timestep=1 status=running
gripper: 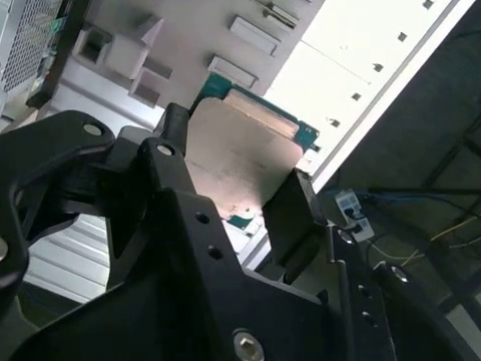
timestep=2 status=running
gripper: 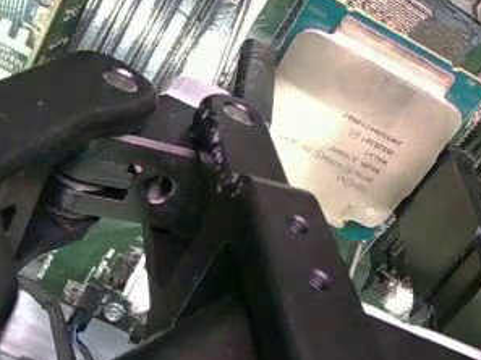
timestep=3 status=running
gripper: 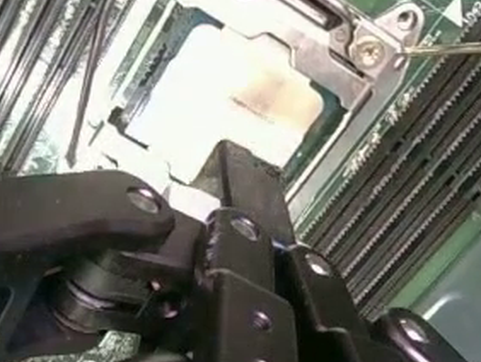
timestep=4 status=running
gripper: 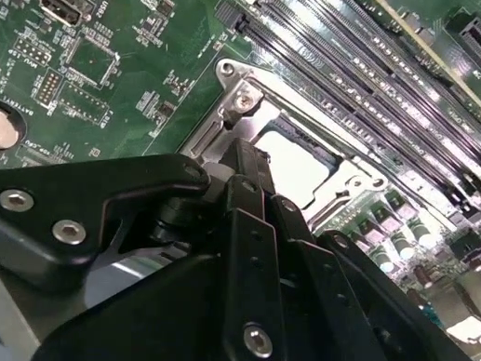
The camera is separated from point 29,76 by 14.7 centimetres.
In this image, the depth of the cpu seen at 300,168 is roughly 17.3 centimetres.
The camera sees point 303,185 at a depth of 17.9 centimetres.
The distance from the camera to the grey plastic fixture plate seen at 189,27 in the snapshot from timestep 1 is 42.6 centimetres.
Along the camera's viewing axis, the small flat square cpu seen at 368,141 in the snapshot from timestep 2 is 14.3 centimetres out.
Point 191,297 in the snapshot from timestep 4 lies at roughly 7.4 centimetres from the camera.
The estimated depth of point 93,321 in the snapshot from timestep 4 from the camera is 6.0 centimetres.
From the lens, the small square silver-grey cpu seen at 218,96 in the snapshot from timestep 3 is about 19.4 centimetres away.
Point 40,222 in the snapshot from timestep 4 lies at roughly 6.8 centimetres from the camera.
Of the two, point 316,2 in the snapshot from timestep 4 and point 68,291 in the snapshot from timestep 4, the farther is point 316,2 in the snapshot from timestep 4.
